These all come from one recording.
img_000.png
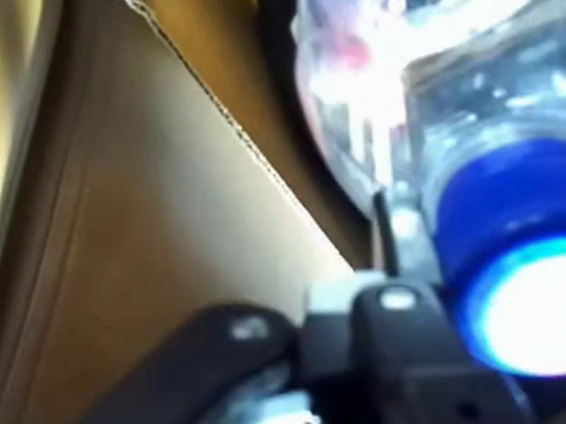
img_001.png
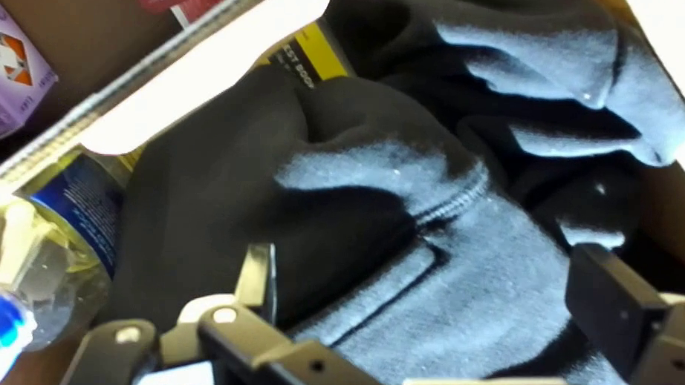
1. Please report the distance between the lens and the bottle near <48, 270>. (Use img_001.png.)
0.215 m
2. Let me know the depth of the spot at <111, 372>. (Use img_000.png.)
0.322 m
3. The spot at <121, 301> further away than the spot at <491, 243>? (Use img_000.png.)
yes
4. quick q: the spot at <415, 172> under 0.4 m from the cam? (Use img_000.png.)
yes
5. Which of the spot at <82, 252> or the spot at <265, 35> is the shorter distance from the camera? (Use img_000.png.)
the spot at <82, 252>
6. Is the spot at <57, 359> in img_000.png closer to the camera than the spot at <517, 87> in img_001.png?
no
